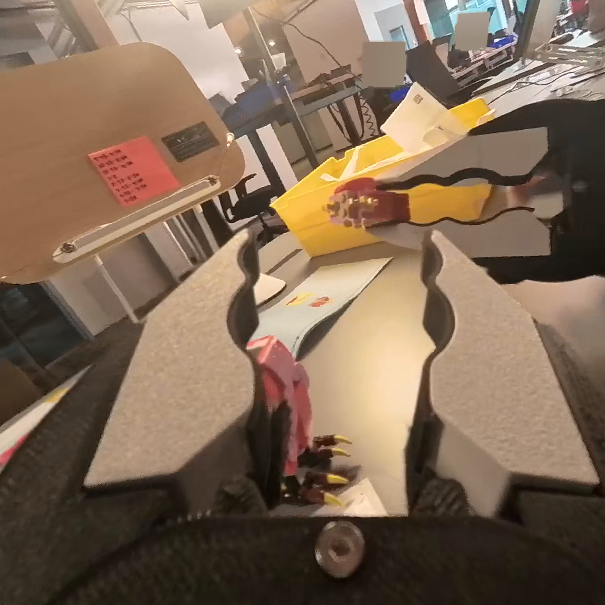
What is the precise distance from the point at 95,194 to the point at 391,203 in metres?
0.422

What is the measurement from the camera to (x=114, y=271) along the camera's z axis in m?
4.093

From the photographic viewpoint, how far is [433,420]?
7.1cm

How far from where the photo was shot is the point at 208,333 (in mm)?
92

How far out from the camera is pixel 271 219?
4594 mm

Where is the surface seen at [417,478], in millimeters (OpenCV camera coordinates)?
(58, 86, 201)

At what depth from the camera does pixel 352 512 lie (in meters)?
0.208

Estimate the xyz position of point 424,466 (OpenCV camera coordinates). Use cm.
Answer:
(6.2, 8.2, 20.4)

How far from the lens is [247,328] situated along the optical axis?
4.18 inches

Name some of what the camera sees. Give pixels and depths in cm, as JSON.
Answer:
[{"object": "light blue booklet", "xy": [333, 287], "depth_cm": 47.9}, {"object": "wooden board", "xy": [20, 157], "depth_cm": 48.8}, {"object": "yellow bin", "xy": [317, 224], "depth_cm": 57.2}]

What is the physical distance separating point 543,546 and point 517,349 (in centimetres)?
4.0

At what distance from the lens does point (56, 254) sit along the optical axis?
1.559 feet

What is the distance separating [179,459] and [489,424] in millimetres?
52

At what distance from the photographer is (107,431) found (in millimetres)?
74
